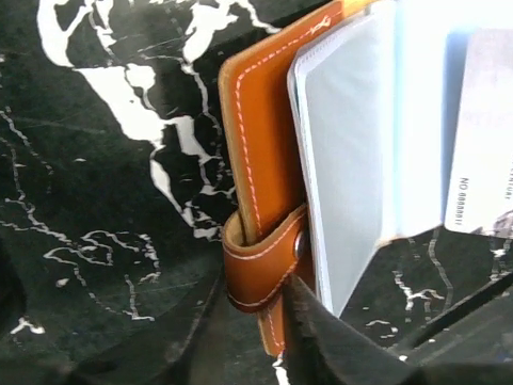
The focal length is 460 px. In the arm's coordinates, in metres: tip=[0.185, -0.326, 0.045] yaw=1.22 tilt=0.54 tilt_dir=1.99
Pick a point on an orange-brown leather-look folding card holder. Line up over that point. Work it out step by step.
Orange-brown leather-look folding card holder: at (266, 240)
Where the gripper would land: (252, 281)
Gap right in the picture ≈ -0.001 m
Gap up in the picture ≈ 0.023 m
Picture right, in the arm's axes = (cos(yaw), sin(yaw)) = (cos(1.22), sin(1.22)) = (0.344, 0.939)
Picture up, in the arm's axes = (-sin(yaw), cos(yaw)) = (-0.939, 0.344)
Move = gap right · picture right + gap up · picture up = -0.001 · (0.344, 0.939) + 0.023 · (-0.939, 0.344) = (-0.022, 0.007) m
New position = tip + move = (0.185, -0.326) + (-0.022, 0.007) = (0.163, -0.319) m
Length of the move = √((-0.022)² + 0.007²) = 0.023 m
Lined up to begin with (within 0.02 m)? 0.023 ≥ 0.02, so no
